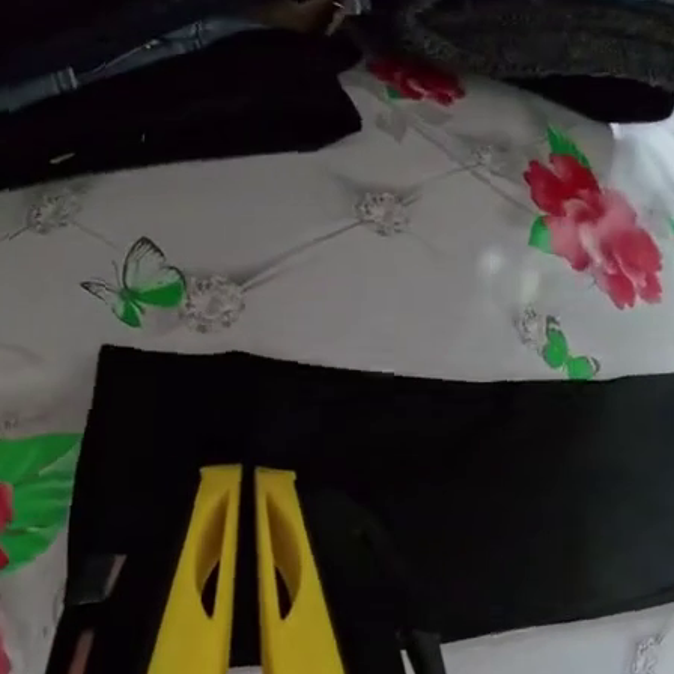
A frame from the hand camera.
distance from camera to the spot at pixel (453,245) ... 22.0 centimeters
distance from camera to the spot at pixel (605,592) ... 17.1 centimeters
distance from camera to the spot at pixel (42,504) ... 12.6 centimeters
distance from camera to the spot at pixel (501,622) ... 15.4 centimeters
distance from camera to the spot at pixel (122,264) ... 17.3 centimeters
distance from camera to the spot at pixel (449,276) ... 21.1 centimeters
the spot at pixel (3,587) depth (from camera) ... 10.9 centimeters
